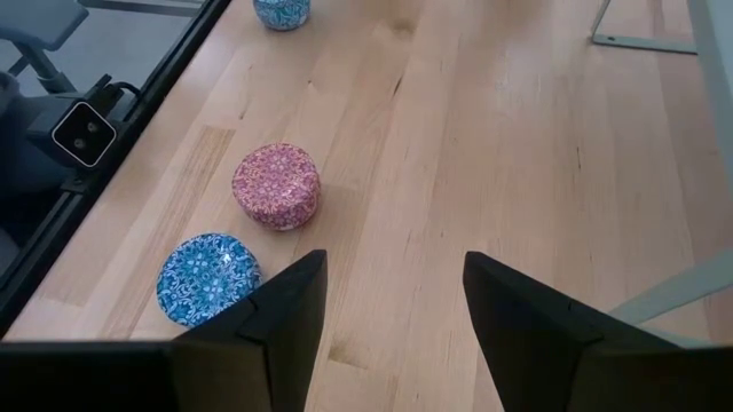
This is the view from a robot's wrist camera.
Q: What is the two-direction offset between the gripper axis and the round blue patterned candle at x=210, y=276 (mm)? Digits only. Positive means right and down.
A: (-109, 70)
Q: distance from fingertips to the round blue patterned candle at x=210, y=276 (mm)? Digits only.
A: 169
